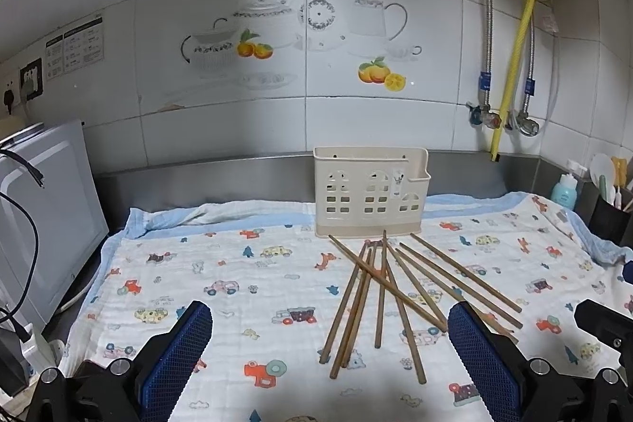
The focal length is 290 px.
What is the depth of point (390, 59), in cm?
50.4
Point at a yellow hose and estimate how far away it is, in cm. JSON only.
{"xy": [513, 73], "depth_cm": 50.3}
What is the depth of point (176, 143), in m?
0.507
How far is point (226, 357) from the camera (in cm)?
28.6
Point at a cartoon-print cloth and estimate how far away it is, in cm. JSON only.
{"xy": [261, 419], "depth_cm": 22.5}
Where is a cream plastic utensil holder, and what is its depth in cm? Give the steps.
Pixel: (370, 191)
Edge pixels: (315, 192), (427, 191)
Apparent size = sqrt((427 - 315)^2 + (192 - 191)^2) = 112 px
Real size: about 18.9 cm
Depth = focal length * real size / apparent size = 290 * 18.9 / 112 = 48.9 cm
